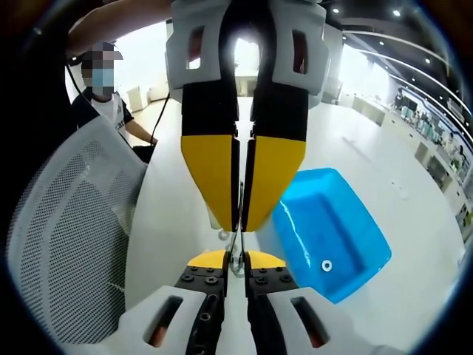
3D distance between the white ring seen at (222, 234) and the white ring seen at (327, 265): 14 centimeters
